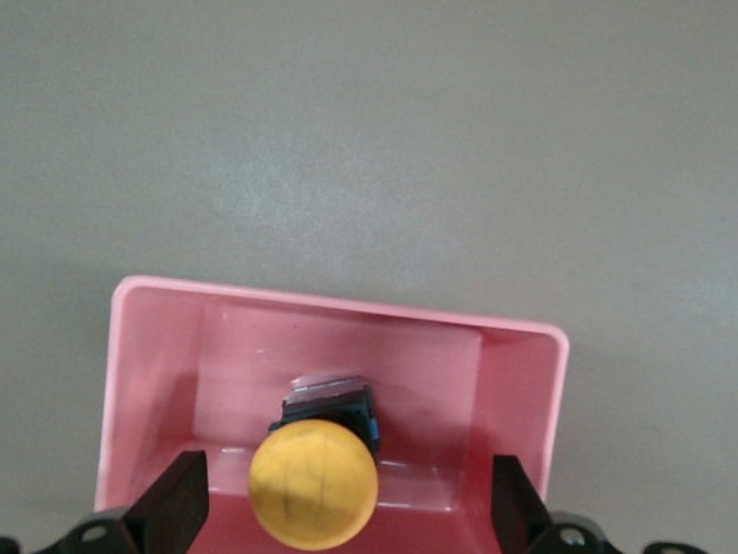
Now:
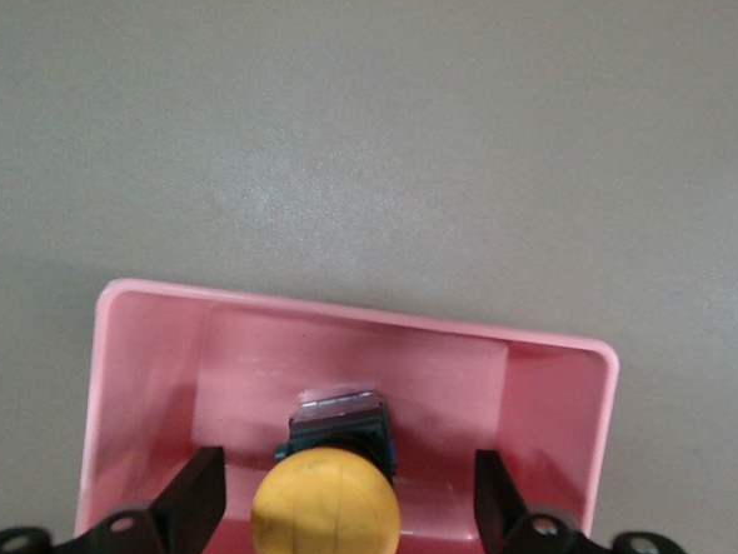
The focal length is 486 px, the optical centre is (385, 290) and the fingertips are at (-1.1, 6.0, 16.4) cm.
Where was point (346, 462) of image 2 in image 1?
[330, 430]
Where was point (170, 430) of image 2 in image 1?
[175, 415]
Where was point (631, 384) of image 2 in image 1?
[595, 368]
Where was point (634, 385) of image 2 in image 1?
[598, 369]
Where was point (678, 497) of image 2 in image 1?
[638, 470]
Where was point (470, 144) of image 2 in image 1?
[445, 150]
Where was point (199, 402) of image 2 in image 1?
[201, 389]
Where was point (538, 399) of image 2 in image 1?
[504, 380]
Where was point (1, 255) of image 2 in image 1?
[18, 257]
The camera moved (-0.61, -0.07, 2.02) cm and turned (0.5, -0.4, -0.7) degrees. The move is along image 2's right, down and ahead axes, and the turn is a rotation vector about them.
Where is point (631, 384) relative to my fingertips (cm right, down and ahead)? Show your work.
In image 1: (595, 368)
Lens distortion: small
With the camera's turn undone = (595, 368) rotated by (-0.5, 0.4, 0.7) degrees = (598, 375)
Parallax in x = 598 − 631 = -33 px
Pixels from centre = 598 − 385 = 213 px
Depth = (focal length × move right − pixels from centre × move ahead) ÷ parallax = (486 × (-0.61) − 213 × 2.02) ÷ (-33) = (-296.46 − 430.26) ÷ (-33) = -726.72 ÷ (-33) = 22.0 cm
Right of the camera = (x − centre x) × depth ÷ focal length = (631 − 385) × 22.0 ÷ 486 = 11.1 cm
Down from the camera = (y − centre y) × depth ÷ focal length = (384 − 290) × 22.0 ÷ 486 = 4.3 cm
From the fingertips = (right, down, depth) − fingertips = (11.1, 4.3, 22.0) − (-1.1, 6.0, 16.4) = (12.2, -1.7, 5.6) cm
Between the fingers? no
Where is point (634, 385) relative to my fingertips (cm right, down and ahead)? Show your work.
In image 1: (598, 369)
Lens distortion: small
With the camera's turn undone = (598, 369) rotated by (-0.5, 0.4, 0.7) degrees = (601, 376)
Parallax in x = 601 − 634 = -33 px
Pixels from centre = 601 − 385 = 216 px
Depth = (focal length × move right − pixels from centre × move ahead) ÷ parallax = (486 × (-0.61) − 216 × 2.02) ÷ (-33) = (-296.46 − 436.32) ÷ (-33) = -732.78 ÷ (-33) = 22.2 cm
Right of the camera = (x − centre x) × depth ÷ focal length = (634 − 385) × 22.2 ÷ 486 = 11.4 cm
Down from the camera = (y − centre y) × depth ÷ focal length = (385 − 290) × 22.2 ÷ 486 = 4.3 cm
From the fingertips = (right, down, depth) − fingertips = (11.4, 4.3, 22.2) − (-1.1, 6.0, 16.4) = (12.5, -1.7, 5.8) cm
Between the fingers? no
